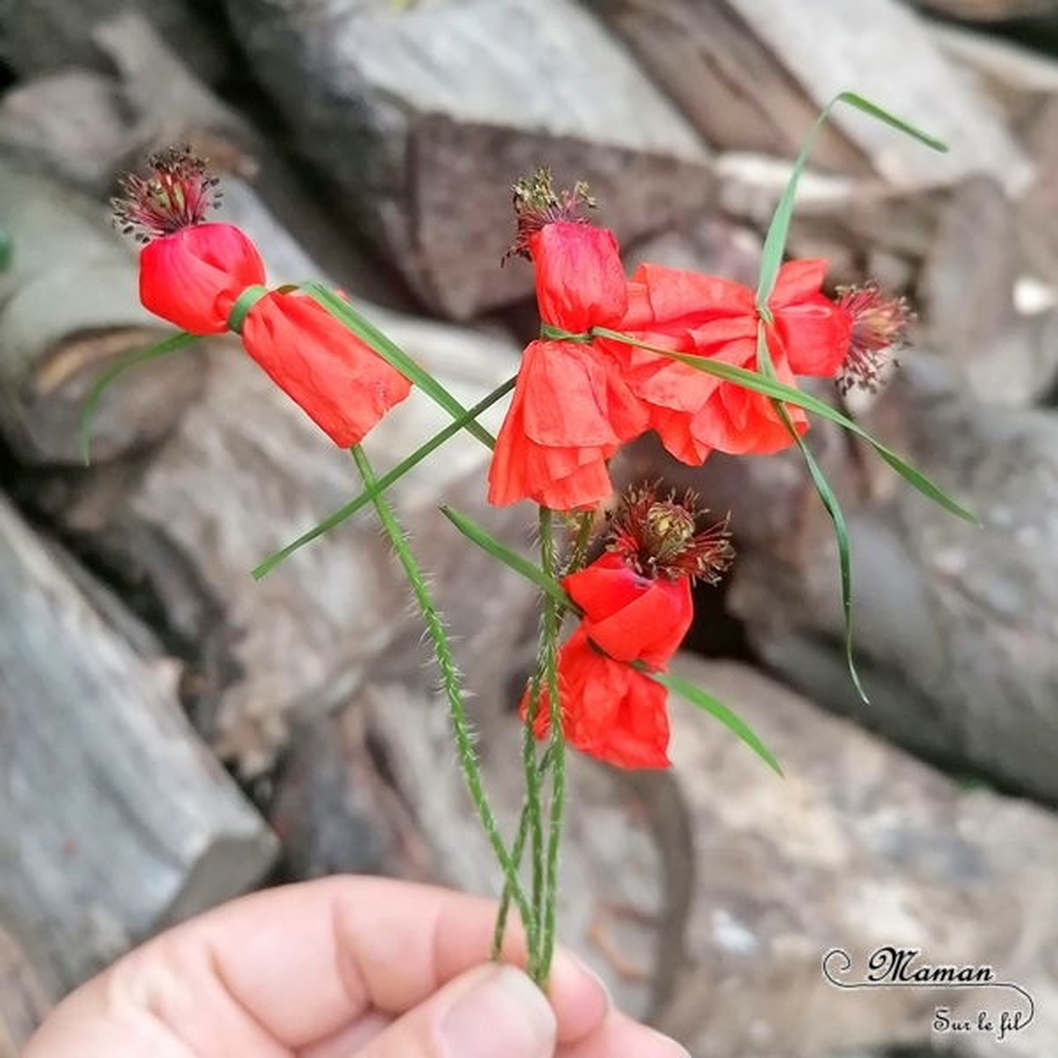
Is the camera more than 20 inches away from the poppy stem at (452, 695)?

Nope

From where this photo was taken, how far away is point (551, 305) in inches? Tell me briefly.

Close to 8.9 inches.

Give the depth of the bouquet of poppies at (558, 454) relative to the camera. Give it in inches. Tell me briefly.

Roughly 8.7 inches.

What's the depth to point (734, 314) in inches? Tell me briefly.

I'd estimate 9.2 inches.

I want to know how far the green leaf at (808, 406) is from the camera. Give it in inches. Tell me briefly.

Estimated at 8.4 inches.

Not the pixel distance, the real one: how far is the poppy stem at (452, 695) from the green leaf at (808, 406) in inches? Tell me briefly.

About 3.0 inches, straight-line.

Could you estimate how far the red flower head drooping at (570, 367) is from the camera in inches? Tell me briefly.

Approximately 8.8 inches.

